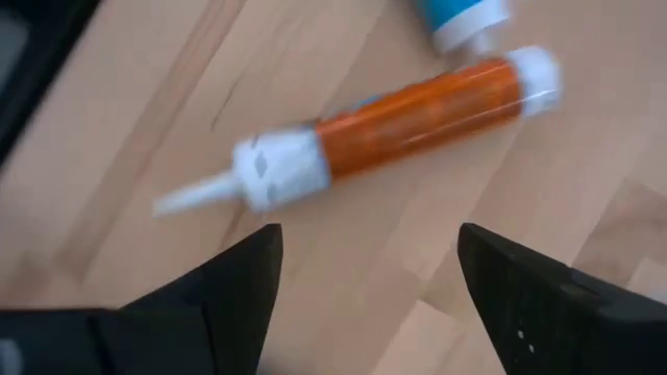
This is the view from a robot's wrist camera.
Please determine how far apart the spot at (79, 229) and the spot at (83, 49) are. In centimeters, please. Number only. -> 13
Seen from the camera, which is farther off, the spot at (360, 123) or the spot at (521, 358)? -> spot at (360, 123)
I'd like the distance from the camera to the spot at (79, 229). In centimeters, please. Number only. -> 24
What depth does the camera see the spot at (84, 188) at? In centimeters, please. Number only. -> 24
